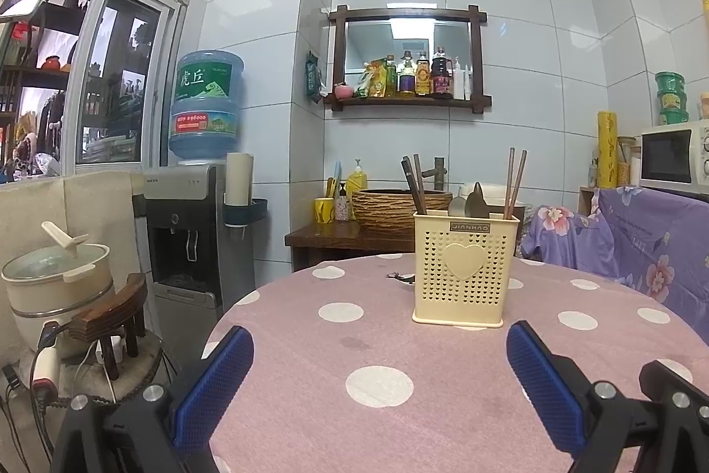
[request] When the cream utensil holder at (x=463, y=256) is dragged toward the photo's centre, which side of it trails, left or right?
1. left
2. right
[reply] 2. right
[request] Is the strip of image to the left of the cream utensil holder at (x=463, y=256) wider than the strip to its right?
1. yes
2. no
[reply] 1. yes
